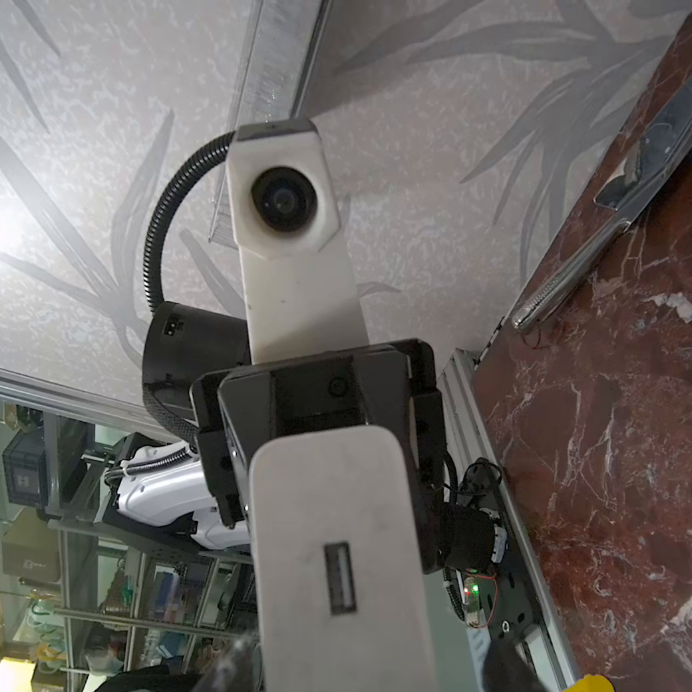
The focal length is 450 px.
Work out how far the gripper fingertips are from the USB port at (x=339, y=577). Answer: The straight-line distance between the gripper tips and the USB port at (x=339, y=577) is 2.3cm.
